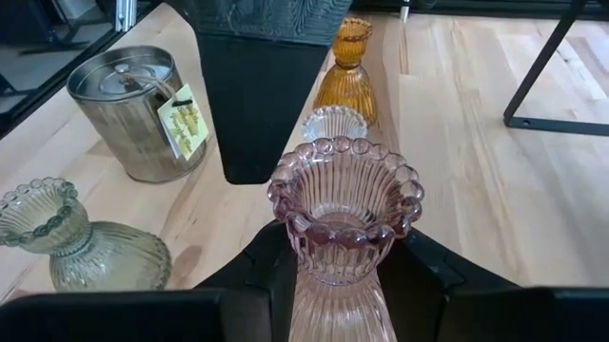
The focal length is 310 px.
- the point at 538,265 vs the point at 376,267 depth delta: 12.4 cm
- depth margin the point at 141,213 over the point at 21,206: 10.2 cm
- d(the point at 95,166, the point at 21,206): 15.2 cm
